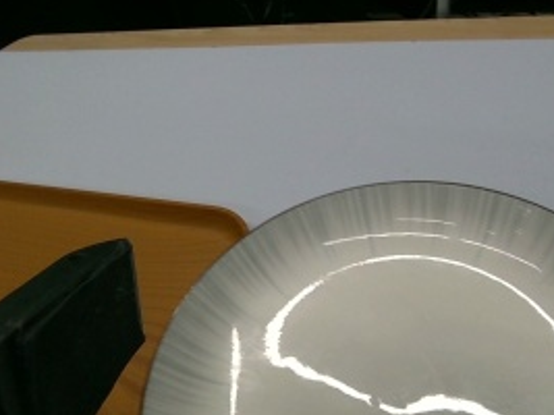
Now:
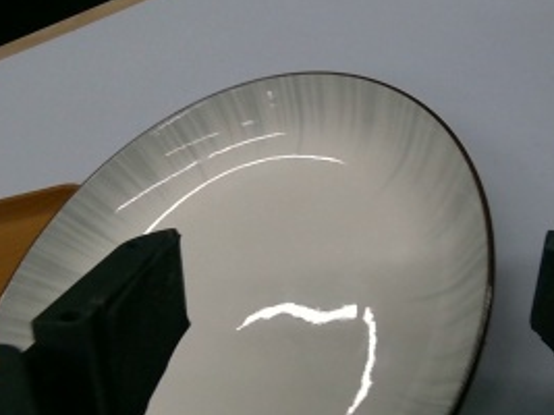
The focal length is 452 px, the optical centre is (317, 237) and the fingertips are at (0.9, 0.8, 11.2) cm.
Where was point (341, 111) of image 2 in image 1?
[534, 242]
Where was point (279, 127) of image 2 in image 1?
[460, 234]
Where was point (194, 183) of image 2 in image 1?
[362, 255]
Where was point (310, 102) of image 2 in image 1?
[502, 223]
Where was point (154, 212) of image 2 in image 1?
[319, 269]
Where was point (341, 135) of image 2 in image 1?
[524, 263]
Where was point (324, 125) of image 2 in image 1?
[510, 248]
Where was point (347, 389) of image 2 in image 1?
out of view
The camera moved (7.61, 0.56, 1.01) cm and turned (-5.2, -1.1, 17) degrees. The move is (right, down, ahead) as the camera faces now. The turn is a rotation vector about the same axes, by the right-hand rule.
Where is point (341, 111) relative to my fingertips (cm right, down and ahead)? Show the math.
Match in image 1: (534, 242)
Lens distortion: small
Corrected for the turn = (534, 242) rotated by (5.2, 1.1, -17) degrees = (533, 135)
Shift in x = 533 − 341 = 192 px
Pixels from centre = 533 − 317 = 216 px
Depth = (focal length × move right − pixels from centre × move ahead) / shift = (452 × 7.61 − 216 × 1.01) / 192 = (3439.72 − 218.16) / 192 = 3221.56 / 192 = 16.8 cm
Right of the camera = (x − centre x) × depth / focal length = (341 − 317) × 16.8 / 452 = 0.9 cm
Down from the camera = (y − centre y) × depth / focal length = (111 − 237) × 16.8 / 452 = -4.7 cm
From the fingertips = (right, down, depth) − fingertips = (0.9, -4.7, 16.8) − (0.9, 0.8, 11.2) = (0.0, -5.5, 5.6) cm
Would the fingertips close on that exact spot? no
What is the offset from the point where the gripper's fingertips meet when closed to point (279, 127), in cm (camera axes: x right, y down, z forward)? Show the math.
Match in image 1: (460, 234)
Lens distortion: small
Corrected for the turn = (460, 234) rotated by (5.2, 1.1, -17) degrees = (457, 150)
Shift in x = 457 − 279 = 178 px
Pixels from centre = 457 − 317 = 140 px
Depth = (focal length × move right − pixels from centre × move ahead) / shift = (452 × 7.61 − 140 × 1.01) / 178 = (3439.72 − 141.4) / 178 = 3298.32 / 178 = 18.5 cm
Right of the camera = (x − centre x) × depth / focal length = (279 − 317) × 18.5 / 452 = -1.6 cm
Down from the camera = (y − centre y) × depth / focal length = (127 − 237) × 18.5 / 452 = -4.5 cm
From the fingertips = (right, down, depth) − fingertips = (-1.6, -4.5, 18.5) − (0.9, 0.8, 11.2) = (-2.5, -5.3, 7.3) cm
Would the fingertips close on that exact spot? no
